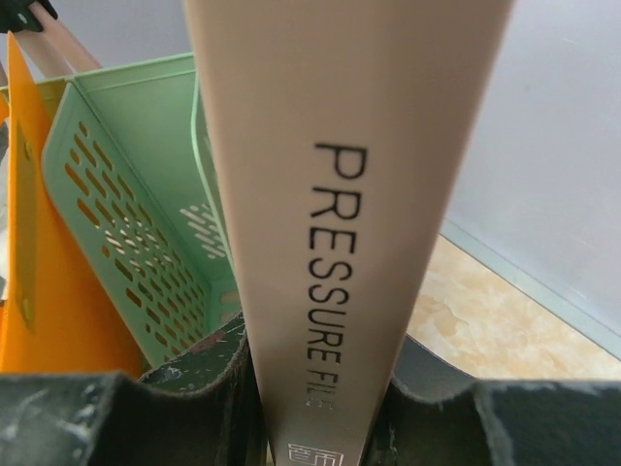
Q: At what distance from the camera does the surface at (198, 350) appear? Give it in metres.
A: 0.088 m
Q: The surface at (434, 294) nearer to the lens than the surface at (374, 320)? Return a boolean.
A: false
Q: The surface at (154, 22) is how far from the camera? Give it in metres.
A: 0.582 m
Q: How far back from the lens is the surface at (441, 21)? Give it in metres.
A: 0.036 m
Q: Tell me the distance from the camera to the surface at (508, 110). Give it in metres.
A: 0.338 m
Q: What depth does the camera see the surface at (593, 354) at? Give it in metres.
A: 0.386 m
